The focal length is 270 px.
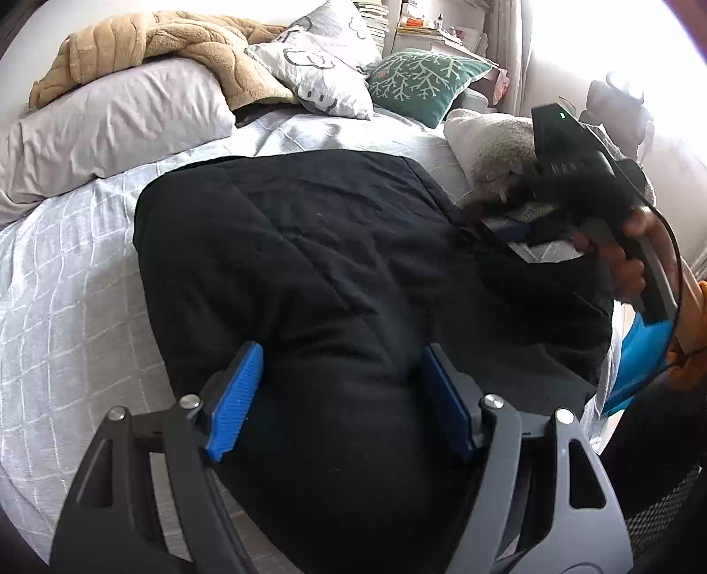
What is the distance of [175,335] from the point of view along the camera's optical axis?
0.120 m

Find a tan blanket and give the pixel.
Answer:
[176,44]

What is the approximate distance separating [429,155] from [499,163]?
18.4 centimetres

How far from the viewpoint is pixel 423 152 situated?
42.8cm

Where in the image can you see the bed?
(66, 282)

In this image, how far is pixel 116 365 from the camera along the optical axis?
0.177 metres

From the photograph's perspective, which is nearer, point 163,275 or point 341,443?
point 341,443

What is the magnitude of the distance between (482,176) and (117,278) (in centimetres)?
46.1

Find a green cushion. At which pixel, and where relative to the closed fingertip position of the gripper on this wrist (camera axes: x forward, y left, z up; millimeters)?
(423, 84), offset (492, -238, 621)

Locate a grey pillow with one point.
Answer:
(115, 128)

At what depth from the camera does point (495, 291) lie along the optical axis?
160 millimetres

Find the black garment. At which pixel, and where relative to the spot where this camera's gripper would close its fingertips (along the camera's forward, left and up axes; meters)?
[335,247], offset (0.025, 0.004, 0.055)

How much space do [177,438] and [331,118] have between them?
69.3 centimetres

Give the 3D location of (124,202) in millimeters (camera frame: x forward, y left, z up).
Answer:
(330, 364, 133)

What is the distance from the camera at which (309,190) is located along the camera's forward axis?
0.618ft

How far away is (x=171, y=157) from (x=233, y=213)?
1.341 feet

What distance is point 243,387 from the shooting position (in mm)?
88

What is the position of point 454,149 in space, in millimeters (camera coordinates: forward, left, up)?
(374, -177, 214)

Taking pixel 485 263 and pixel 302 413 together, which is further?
pixel 485 263

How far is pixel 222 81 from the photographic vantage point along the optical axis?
1.353 ft

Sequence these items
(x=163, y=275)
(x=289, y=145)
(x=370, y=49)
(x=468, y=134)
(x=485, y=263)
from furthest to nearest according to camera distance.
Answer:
(x=370, y=49) > (x=289, y=145) > (x=468, y=134) > (x=485, y=263) > (x=163, y=275)

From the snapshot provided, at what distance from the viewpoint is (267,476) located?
0.079m
